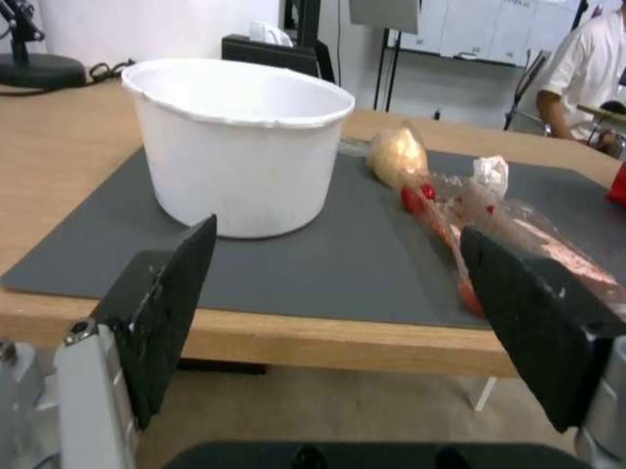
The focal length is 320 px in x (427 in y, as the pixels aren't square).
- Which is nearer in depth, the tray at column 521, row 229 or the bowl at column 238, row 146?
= bowl
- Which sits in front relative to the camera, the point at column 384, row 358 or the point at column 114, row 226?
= point at column 384, row 358
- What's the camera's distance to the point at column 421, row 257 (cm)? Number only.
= 32.0
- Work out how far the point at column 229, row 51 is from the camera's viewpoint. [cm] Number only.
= 65.1
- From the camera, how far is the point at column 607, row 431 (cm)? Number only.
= 7.0
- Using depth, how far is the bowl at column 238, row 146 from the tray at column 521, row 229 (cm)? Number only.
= 28.9
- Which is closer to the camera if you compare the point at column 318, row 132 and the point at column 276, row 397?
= point at column 318, row 132
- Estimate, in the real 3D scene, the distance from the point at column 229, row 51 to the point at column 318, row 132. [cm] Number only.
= 47.2
